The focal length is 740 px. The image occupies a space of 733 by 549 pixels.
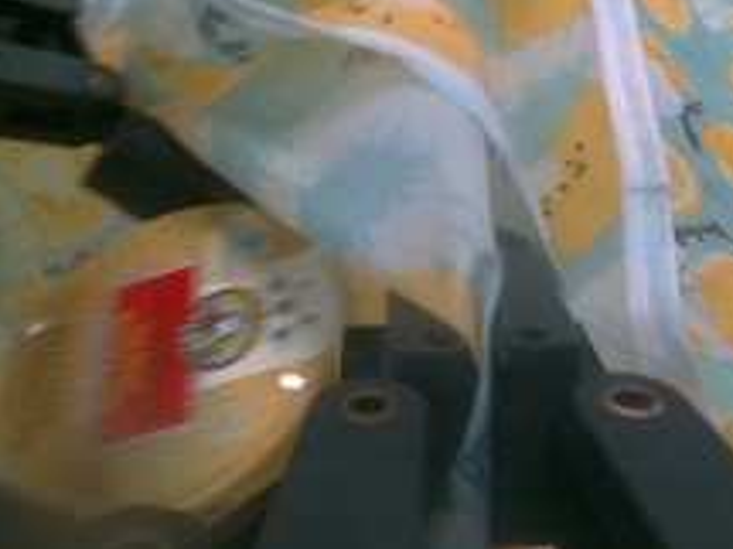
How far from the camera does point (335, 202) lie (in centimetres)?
10.7

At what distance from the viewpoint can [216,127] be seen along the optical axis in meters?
0.13

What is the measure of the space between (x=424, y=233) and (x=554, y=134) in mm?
59

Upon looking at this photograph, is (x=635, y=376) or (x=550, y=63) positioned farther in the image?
(x=550, y=63)

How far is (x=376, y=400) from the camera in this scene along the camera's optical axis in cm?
7.3

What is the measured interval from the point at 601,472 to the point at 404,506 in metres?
0.02

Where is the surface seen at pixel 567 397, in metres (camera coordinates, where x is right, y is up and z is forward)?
(0.020, -0.012, 0.073)

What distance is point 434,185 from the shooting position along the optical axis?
0.10 metres

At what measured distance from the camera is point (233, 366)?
117mm

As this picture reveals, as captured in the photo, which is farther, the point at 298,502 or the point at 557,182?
the point at 557,182

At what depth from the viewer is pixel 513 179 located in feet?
0.40

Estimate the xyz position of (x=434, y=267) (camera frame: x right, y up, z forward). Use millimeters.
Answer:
(9, 1, 92)

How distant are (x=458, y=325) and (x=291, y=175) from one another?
0.04m

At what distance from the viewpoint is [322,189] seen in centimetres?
11.0

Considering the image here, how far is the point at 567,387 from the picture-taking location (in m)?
0.08

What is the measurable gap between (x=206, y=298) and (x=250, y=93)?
3.7 cm

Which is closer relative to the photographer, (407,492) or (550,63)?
(407,492)

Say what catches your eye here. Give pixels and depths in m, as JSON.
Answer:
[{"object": "tin", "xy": [161, 346], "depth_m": 0.130}]
